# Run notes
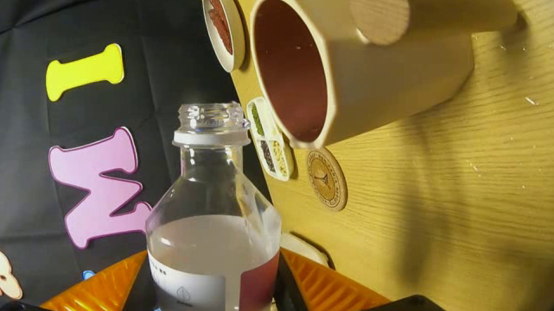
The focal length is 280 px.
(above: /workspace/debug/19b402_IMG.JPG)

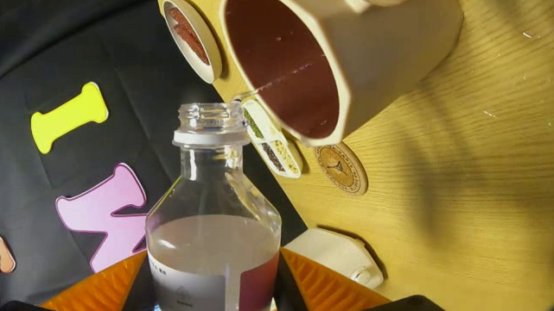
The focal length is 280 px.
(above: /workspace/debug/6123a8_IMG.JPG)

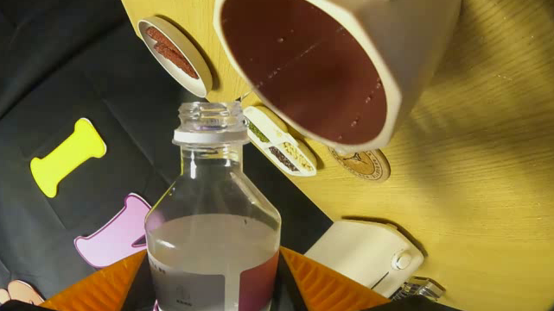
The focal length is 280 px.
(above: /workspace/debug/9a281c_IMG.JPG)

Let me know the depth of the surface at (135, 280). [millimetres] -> 101 mm
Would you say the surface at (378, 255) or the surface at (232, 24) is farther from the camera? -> The surface at (378, 255)
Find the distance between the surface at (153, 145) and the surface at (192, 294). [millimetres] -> 716 mm
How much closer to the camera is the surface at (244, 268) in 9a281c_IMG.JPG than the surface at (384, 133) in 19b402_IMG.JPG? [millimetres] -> 145 mm
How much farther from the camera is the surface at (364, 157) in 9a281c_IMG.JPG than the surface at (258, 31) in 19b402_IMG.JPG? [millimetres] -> 196 mm
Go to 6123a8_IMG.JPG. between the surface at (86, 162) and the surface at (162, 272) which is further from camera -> The surface at (86, 162)
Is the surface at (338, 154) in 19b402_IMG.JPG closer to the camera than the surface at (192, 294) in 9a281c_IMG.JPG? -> No
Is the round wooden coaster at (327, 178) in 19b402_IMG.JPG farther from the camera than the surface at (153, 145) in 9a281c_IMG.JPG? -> No
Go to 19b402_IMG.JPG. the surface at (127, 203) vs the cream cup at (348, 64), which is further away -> The surface at (127, 203)
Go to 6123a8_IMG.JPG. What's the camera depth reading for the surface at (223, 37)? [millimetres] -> 429 mm
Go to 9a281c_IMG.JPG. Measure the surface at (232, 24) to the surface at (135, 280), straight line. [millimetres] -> 137 mm
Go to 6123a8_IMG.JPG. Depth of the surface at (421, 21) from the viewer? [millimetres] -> 88 mm
